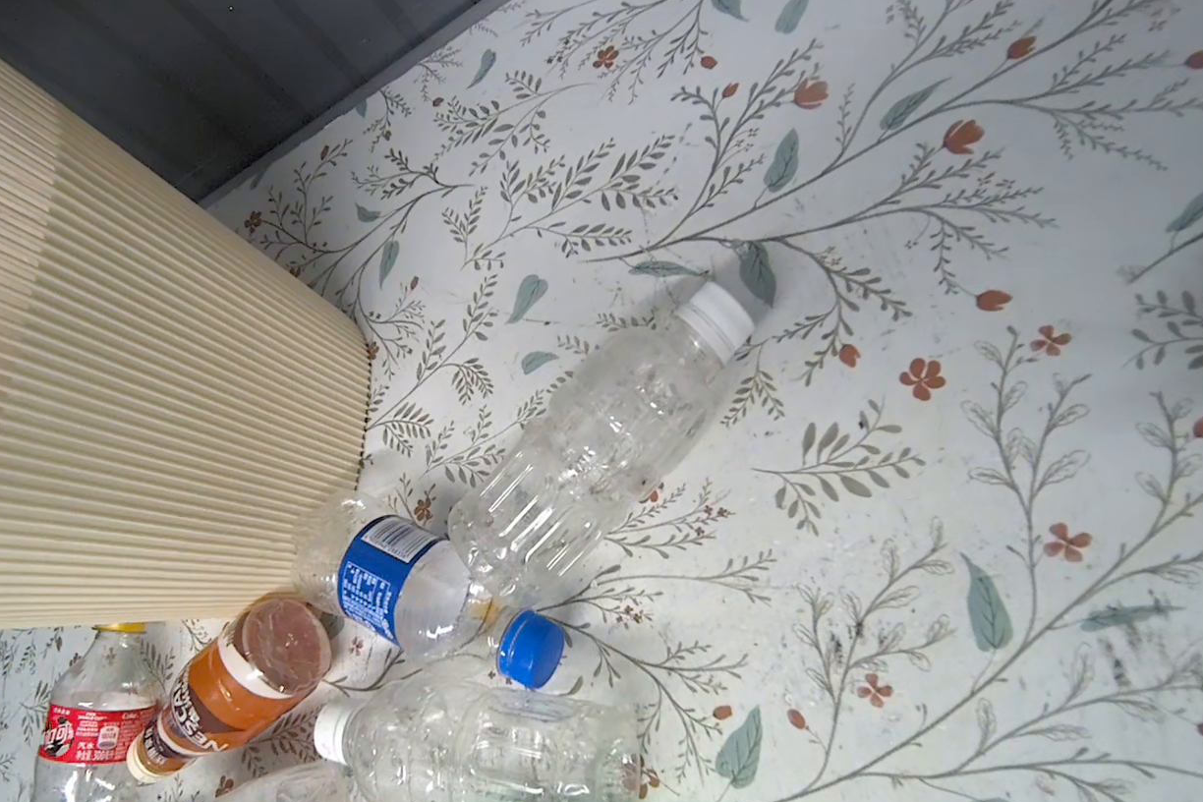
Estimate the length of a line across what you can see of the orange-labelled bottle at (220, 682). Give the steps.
Actual size ≈ 5.3 cm
Edges: (197, 654), (261, 732)
Size in the image = √((261 - 197)² + (732 - 654)²) = 101 px
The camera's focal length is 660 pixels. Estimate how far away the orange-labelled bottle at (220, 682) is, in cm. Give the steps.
Depth = focal length · actual size / size in the image = 660 · 5.3 / 101 = 34.6 cm
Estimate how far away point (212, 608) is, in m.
0.362
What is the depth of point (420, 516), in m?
0.392
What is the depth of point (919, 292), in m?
0.288
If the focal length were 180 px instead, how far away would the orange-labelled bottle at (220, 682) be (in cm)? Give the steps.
Depth = focal length · actual size / size in the image = 180 · 5.3 / 101 = 9.4 cm
